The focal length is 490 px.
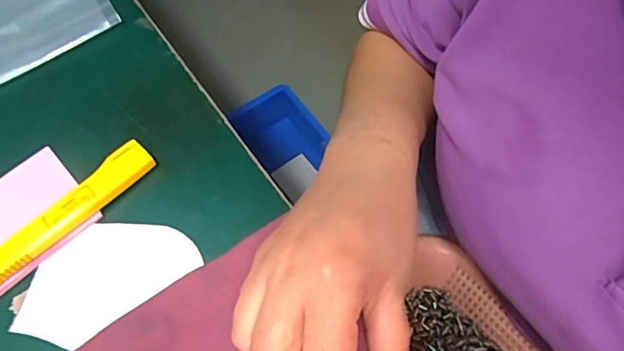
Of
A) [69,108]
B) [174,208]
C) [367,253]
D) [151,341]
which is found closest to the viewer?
[367,253]

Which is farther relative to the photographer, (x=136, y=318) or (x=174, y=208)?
(x=174, y=208)

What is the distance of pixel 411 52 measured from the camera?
0.330 m

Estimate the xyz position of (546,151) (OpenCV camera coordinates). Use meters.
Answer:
(0.112, -0.011, 0.231)

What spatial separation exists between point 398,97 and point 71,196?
200mm

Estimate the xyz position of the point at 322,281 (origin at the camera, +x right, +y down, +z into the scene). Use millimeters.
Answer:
(4, 44, 200)

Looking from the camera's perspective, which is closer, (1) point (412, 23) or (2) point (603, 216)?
(2) point (603, 216)

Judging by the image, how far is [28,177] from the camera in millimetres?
302

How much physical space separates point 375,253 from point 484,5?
13.0cm

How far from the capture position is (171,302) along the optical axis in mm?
256

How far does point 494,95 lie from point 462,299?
0.821ft

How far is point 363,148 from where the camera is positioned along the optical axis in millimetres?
255

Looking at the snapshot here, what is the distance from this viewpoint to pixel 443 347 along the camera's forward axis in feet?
1.382

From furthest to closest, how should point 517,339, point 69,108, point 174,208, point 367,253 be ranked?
point 517,339, point 69,108, point 174,208, point 367,253

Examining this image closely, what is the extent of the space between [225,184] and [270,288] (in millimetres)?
94

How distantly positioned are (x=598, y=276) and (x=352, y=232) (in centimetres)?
11.8

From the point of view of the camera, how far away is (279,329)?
20.5 centimetres

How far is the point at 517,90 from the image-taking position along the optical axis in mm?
236

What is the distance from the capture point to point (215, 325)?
25.0cm

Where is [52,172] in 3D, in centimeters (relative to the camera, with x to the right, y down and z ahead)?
(-16.3, -0.2, 30.8)

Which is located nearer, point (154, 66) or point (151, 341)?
point (151, 341)

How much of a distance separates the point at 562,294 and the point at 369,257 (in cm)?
10.8

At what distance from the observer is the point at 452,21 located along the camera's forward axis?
27.5cm
